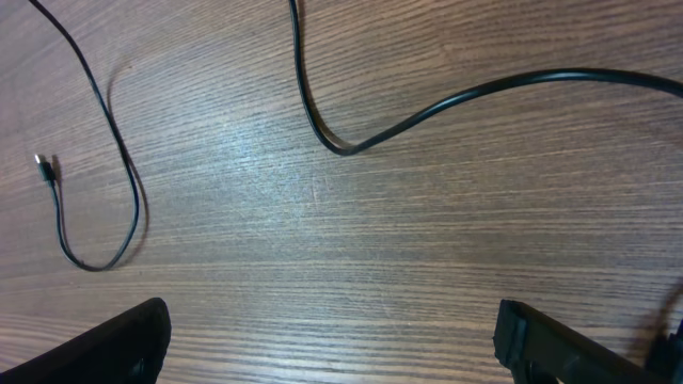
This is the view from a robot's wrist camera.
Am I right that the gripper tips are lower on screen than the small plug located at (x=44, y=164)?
Yes.
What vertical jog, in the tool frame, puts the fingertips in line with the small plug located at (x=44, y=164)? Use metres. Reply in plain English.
It's 0.030 m down.
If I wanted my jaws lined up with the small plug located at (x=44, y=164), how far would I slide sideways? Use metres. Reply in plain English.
From here, 0.253 m to the left.
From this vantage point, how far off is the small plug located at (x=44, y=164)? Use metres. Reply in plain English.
That's 0.293 m.
